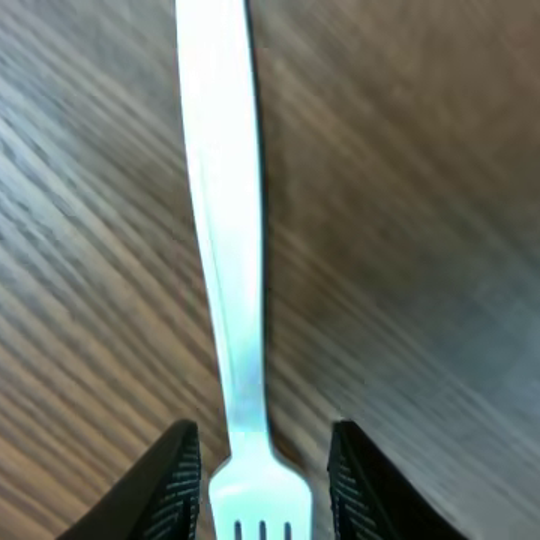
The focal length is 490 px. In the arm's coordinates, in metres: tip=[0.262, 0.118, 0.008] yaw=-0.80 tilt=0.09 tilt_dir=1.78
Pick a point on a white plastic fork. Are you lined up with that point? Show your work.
White plastic fork: pixel (260, 495)
Going straight down, the gripper lands at: (271, 386)
Error right in the image: about -0.002 m
Error up in the image: about -0.033 m
Image right, in the arm's axes = (cos(yaw), sin(yaw)) = (cos(-0.80), sin(-0.80)) = (0.697, -0.717)
Image up, in the arm's axes = (-sin(yaw), cos(yaw)) = (0.717, 0.697)
Move = error right * image right + error up * image up = -0.002 * (0.697, -0.717) + (-0.033) * (0.717, 0.697) = (-0.025, -0.022) m
New position = tip + move = (0.262, 0.118) + (-0.025, -0.022) = (0.237, 0.096) m
Distance to move = sqrt((-0.025)^2 + (-0.022)^2) = 0.033 m
Lined up (within 0.02 m)? 0.033 >= 0.02, so no
